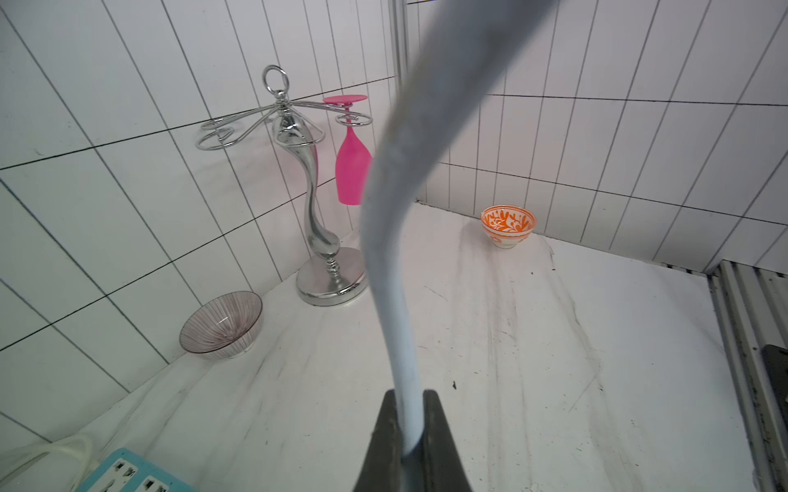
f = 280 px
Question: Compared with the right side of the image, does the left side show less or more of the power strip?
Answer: more

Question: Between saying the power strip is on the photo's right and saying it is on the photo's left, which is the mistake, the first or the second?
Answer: the first

